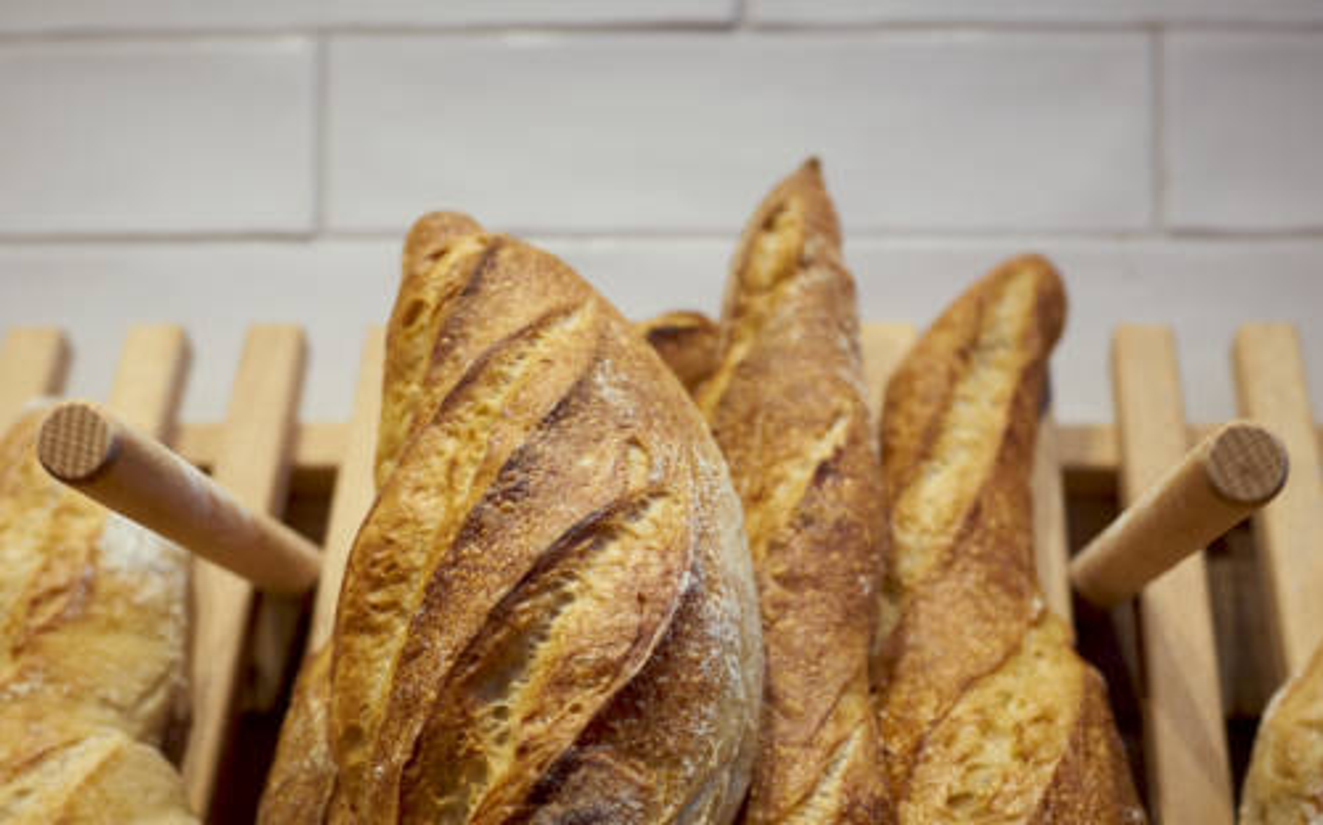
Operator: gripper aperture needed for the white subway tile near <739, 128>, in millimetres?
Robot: Measured across, the white subway tile near <739, 128> comes to 98 millimetres.
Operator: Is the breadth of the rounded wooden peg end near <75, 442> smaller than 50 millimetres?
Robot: yep
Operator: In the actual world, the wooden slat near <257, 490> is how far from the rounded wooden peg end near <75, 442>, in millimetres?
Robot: A string stretched from the wooden slat near <257, 490> to the rounded wooden peg end near <75, 442> would measure 194 millimetres.
